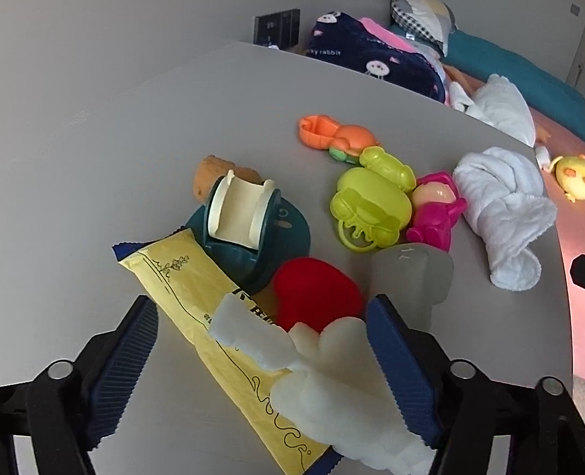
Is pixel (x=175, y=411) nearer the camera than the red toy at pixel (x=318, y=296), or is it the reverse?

Pixel (x=175, y=411)

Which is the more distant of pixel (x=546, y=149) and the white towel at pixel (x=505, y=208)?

Pixel (x=546, y=149)

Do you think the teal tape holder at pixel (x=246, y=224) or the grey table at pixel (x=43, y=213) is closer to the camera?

The teal tape holder

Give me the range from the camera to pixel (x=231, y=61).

417 mm

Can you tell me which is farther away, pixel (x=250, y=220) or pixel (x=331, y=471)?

Pixel (x=250, y=220)

